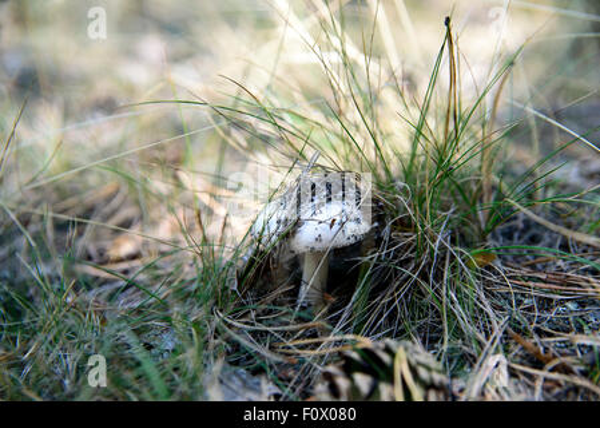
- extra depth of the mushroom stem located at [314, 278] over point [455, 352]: 3.1 cm
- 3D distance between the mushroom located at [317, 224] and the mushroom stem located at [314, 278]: 3.4 cm
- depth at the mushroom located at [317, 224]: 20.0 cm
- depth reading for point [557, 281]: 21.7 cm
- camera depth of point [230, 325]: 21.2 cm
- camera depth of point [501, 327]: 19.5 cm
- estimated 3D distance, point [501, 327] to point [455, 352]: 2.2 cm
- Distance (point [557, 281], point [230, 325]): 14.2 cm
